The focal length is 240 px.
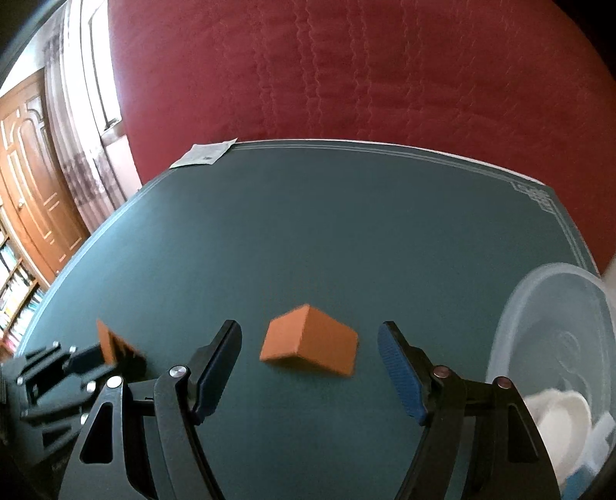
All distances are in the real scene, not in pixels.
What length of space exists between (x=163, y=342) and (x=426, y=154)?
40.6cm

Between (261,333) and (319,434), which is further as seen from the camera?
(261,333)

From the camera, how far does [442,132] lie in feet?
1.091

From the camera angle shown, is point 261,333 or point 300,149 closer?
point 261,333

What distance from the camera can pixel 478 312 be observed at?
0.442ft

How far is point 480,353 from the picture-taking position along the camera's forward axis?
0.115 metres

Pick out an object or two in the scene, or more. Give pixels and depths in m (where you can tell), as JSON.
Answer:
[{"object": "clear plastic tub", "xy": [554, 308]}, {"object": "teal mat", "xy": [327, 231], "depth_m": 0.212}]

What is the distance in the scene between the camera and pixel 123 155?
116.2 centimetres

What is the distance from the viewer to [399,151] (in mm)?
325

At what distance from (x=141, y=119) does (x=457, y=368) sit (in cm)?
87.4

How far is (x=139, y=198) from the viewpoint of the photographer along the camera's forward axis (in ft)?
1.131

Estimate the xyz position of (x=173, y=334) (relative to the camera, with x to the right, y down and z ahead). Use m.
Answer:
(-0.103, 0.057, 0.153)

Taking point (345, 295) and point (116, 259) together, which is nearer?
point (345, 295)

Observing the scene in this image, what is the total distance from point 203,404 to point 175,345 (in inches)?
4.22

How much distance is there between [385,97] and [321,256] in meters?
0.339

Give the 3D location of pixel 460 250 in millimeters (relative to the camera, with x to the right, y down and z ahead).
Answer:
(132, -8, 176)

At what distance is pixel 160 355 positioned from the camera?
0.140 metres

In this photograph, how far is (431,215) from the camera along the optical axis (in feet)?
0.692
